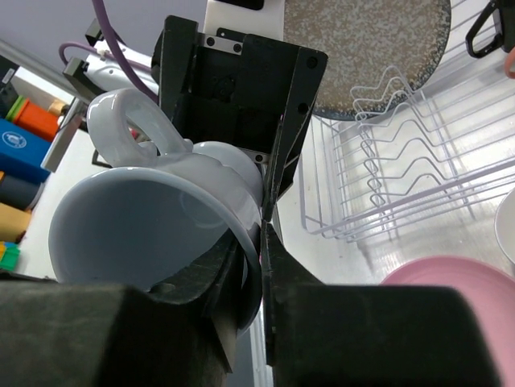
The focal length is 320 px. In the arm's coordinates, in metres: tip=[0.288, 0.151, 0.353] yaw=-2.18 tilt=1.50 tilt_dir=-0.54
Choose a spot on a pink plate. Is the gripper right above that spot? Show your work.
Pink plate: pixel (487, 288)
Going straight down, the gripper lands at: (252, 231)
Offset right in the image ≈ 0.042 m
Offset up in the image ≈ 0.043 m (measured parallel to the ground, though from here the point appears below the landing spot)
Image right, in the arm's axes = (cos(yaw), sin(yaw)) = (cos(-2.18), sin(-2.18)) = (-0.572, -0.820)
Image up, in the arm's axes = (-sin(yaw), cos(yaw)) = (0.820, -0.572)
Move = offset right × image right + offset up × image up = 0.042 × (-0.572, -0.820) + 0.043 × (0.820, -0.572) = (0.011, -0.059) m
New position = tip + move = (0.288, 0.151) + (0.011, -0.059) = (0.299, 0.092) m
Length of the move = √(0.011² + (-0.059)²) = 0.060 m
Lined up (within 0.02 m)? 0.060 ≥ 0.02, so no
